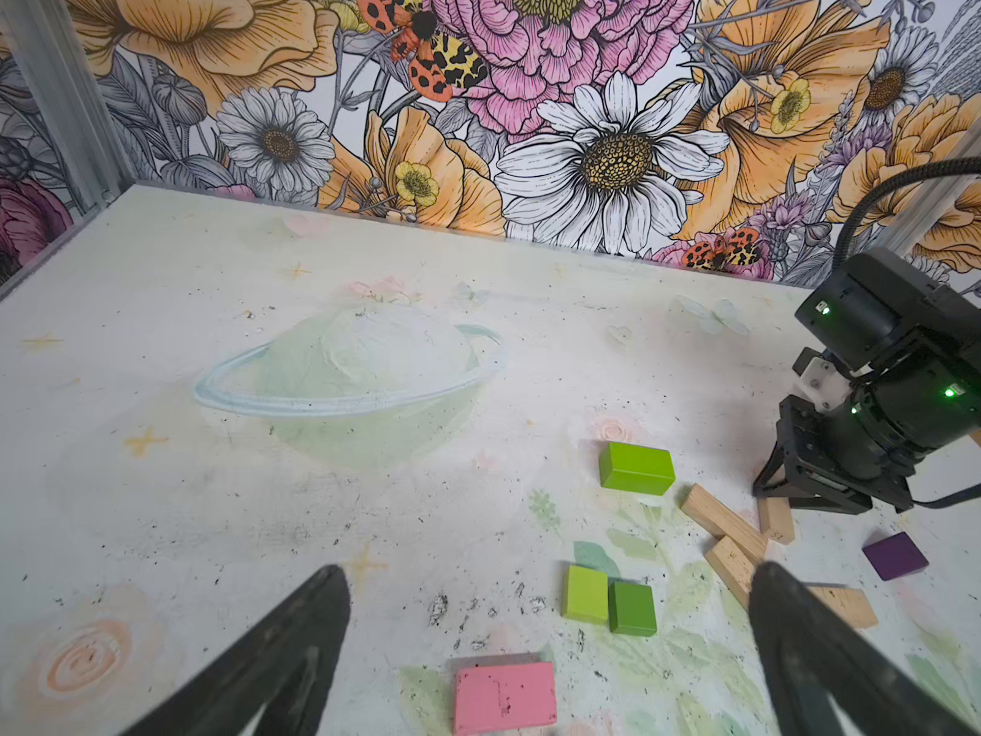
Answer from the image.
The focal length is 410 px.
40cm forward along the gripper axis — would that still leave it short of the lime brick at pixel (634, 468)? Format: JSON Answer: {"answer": false}
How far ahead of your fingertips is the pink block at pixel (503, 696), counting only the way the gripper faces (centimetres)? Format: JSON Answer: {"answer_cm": 7.4}
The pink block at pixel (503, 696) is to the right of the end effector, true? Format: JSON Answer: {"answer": false}
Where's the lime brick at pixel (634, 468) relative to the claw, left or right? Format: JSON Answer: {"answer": "right"}
